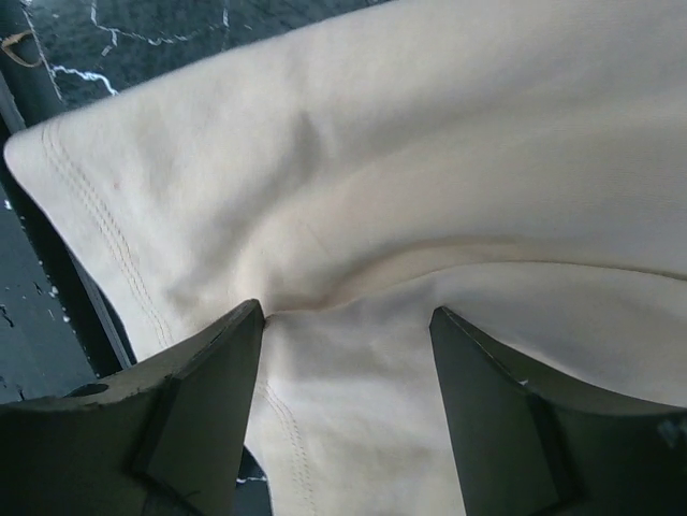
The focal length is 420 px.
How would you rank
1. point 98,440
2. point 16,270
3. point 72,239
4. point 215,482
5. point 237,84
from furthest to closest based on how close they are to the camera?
1. point 16,270
2. point 72,239
3. point 237,84
4. point 215,482
5. point 98,440

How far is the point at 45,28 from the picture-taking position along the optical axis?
0.140 m

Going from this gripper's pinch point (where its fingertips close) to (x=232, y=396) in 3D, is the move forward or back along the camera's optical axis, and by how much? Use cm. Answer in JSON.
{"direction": "back", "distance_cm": 3.4}

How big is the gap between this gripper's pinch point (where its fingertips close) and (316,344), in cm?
1.7

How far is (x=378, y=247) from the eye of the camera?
137 millimetres

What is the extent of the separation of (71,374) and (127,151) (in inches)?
5.38

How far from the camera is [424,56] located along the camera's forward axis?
0.369 feet

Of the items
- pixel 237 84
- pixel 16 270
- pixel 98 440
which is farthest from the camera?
pixel 16 270

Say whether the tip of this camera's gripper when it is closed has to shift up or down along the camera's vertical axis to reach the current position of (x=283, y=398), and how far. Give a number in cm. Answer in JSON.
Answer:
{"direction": "down", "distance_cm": 3.7}

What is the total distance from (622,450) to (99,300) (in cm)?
21.4

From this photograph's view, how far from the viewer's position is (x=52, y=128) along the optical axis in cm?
14.7

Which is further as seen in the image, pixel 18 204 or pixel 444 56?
pixel 18 204

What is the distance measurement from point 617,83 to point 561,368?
0.089 meters

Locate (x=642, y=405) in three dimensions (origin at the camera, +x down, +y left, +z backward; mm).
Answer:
(23, -47, -66)

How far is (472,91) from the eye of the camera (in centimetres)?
11.4

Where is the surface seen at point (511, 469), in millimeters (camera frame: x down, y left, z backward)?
(39, -31, -78)

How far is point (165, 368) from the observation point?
90 millimetres

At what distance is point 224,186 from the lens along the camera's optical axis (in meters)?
0.139

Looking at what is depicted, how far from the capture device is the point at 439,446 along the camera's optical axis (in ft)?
0.558

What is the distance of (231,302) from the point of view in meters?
0.161

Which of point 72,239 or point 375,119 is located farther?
point 72,239

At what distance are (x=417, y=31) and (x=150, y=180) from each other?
98 mm

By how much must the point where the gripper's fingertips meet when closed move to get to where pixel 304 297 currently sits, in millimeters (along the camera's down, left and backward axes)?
(-7, 14, -3)

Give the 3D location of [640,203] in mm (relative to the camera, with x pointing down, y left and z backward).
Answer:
(-17, -82, -117)

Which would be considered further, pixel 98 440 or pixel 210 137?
pixel 210 137

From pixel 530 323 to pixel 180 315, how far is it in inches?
5.11

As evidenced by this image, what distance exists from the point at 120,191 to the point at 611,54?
15.7 cm
